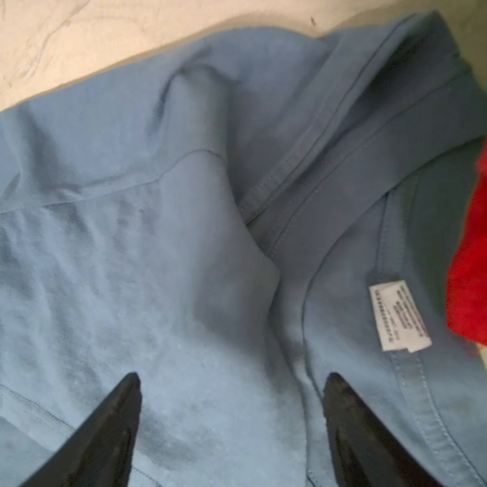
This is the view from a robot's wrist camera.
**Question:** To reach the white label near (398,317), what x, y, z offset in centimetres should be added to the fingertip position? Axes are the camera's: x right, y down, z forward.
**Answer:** (7.7, -1.8, 3.1)

